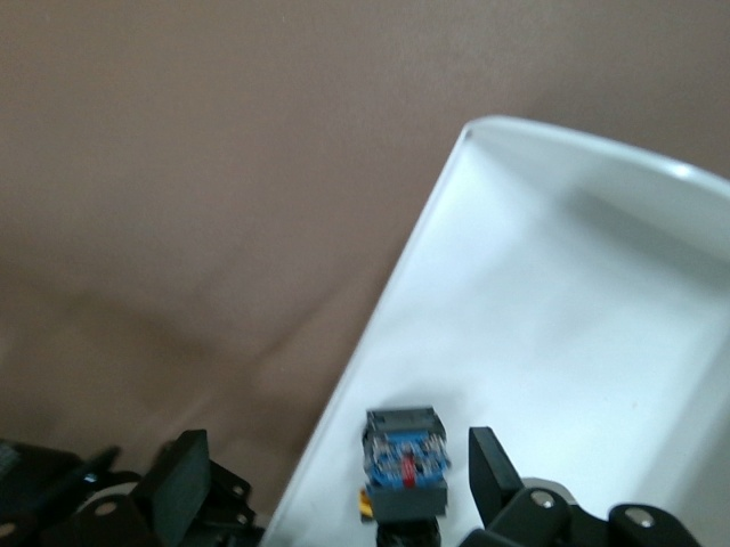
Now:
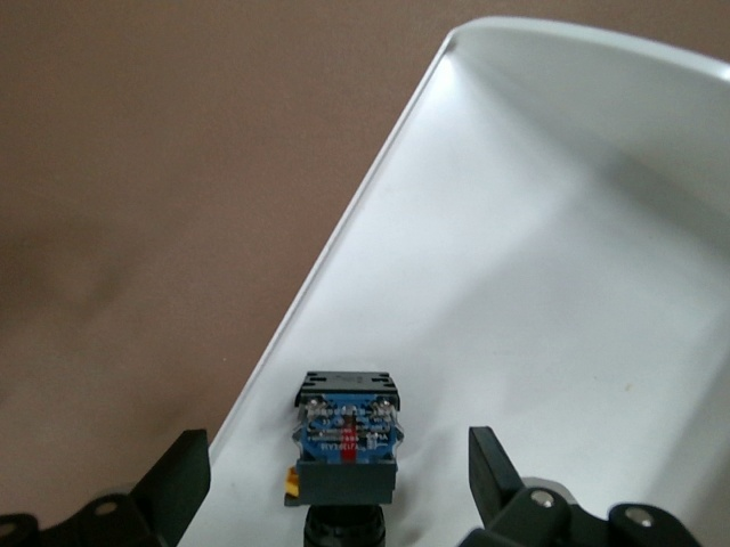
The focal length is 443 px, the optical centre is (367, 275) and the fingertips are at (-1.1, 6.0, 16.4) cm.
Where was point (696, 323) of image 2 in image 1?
[683, 339]
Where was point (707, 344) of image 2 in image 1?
[694, 354]
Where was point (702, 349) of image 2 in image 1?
[689, 358]
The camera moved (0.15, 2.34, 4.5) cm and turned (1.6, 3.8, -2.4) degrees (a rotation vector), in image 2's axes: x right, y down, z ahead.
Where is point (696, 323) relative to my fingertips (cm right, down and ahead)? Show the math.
Same point in image 1: (683, 339)
Lens distortion: small
With the camera's turn undone = (683, 339) rotated by (-1.6, -3.8, 2.4) degrees = (639, 361)
Disparity in x = 639 - 696 = -57 px
Pixels from centre = 639 - 367 = 272 px
Depth = (focal length × move right - pixels from centre × move ahead) / disparity = (443 × 0.15 - 272 × 4.5) / (-57) = (66.45 - 1224) / (-57) = -1157.55 / (-57) = 20.3 cm
Right of the camera ≈ 15.3 cm
Down from the camera ≈ 2.2 cm
Offset = (right, down, depth) - fingertips = (15.3, 2.2, 20.3) - (-1.1, 6.0, 16.4) = (16.4, -3.8, 3.9) cm
If I closed now, would that point be between the fingertips? no
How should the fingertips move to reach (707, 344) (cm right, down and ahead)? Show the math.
Same point in image 1: (694, 354)
Lens distortion: small
With the camera's turn undone = (694, 354) rotated by (-1.6, -3.8, 2.4) degrees = (649, 376)
Disparity in x = 649 - 707 = -58 px
Pixels from centre = 649 - 367 = 282 px
Depth = (focal length × move right - pixels from centre × move ahead) / disparity = (443 × 0.15 - 282 × 4.5) / (-58) = (66.45 - 1269) / (-58) = -1202.55 / (-58) = 20.7 cm
Right of the camera ≈ 16.1 cm
Down from the camera ≈ 3.3 cm
Offset = (right, down, depth) - fingertips = (16.1, 3.3, 20.7) - (-1.1, 6.0, 16.4) = (17.2, -2.7, 4.3) cm
If I closed now, would that point be between the fingertips? no
